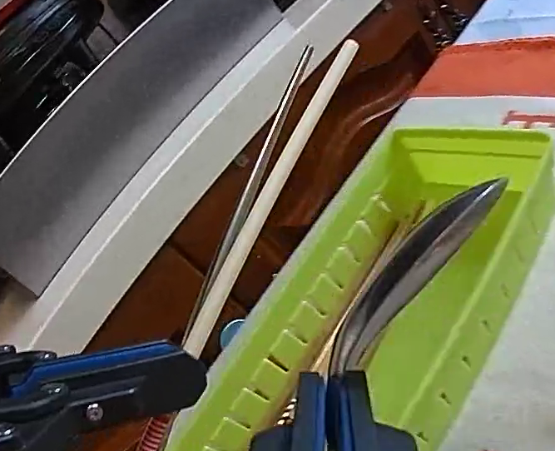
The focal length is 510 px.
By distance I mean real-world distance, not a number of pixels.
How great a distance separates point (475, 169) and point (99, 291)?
280 mm

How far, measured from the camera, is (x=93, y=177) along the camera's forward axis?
40.8cm

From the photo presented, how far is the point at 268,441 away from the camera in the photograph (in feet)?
0.322

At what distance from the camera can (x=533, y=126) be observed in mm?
315

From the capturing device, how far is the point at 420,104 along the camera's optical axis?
1.363 feet

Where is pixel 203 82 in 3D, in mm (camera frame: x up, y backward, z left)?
(130, -451, 69)

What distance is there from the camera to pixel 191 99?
0.446 meters

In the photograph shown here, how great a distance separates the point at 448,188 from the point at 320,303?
0.115m

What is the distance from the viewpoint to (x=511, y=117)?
335 millimetres

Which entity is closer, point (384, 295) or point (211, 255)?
point (384, 295)

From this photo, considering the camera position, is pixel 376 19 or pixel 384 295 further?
pixel 376 19

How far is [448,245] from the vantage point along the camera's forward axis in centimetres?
12.1

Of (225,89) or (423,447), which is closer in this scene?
(423,447)

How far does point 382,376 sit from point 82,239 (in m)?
0.276

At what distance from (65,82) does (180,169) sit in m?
0.223

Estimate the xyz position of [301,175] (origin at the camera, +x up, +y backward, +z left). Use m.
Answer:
(0.048, -0.492, -0.023)

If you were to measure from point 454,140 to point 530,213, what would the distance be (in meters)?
0.079

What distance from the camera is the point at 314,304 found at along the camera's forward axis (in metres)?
0.301

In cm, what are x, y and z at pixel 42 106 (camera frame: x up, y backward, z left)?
(12.8, -49.6, 25.3)

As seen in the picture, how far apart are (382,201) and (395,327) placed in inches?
3.41

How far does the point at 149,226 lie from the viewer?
38.4cm

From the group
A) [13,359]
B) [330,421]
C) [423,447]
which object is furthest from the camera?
[423,447]

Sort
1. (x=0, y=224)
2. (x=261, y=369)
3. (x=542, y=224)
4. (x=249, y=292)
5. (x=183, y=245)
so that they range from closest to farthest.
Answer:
(x=542, y=224), (x=261, y=369), (x=0, y=224), (x=183, y=245), (x=249, y=292)
